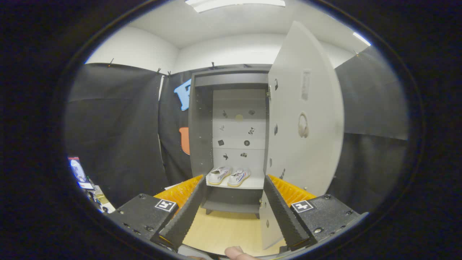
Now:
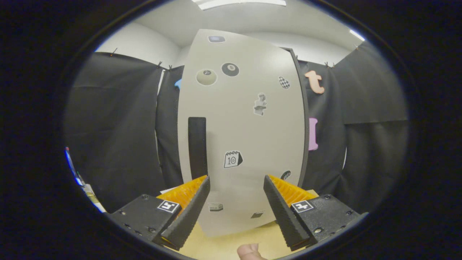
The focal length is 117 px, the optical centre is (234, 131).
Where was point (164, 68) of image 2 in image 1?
[163, 74]
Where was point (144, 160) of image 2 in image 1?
[149, 161]
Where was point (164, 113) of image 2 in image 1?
[166, 119]
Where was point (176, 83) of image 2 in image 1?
[175, 90]
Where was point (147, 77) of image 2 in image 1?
[147, 85]
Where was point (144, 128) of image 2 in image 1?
[148, 132]
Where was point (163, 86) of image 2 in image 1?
[163, 92]
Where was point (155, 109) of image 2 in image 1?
[157, 115]
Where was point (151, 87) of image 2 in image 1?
[151, 94]
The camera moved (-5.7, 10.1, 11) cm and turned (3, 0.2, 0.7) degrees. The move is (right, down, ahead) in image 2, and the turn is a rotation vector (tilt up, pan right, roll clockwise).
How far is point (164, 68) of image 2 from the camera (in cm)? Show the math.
Match in image 1: (163, 74)
Lens distortion: too large to triangulate
Estimated depth: about 83.9 cm
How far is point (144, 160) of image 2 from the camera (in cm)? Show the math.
Match in image 1: (149, 161)
Lens distortion: too large to triangulate
Estimated depth: about 73.2 cm
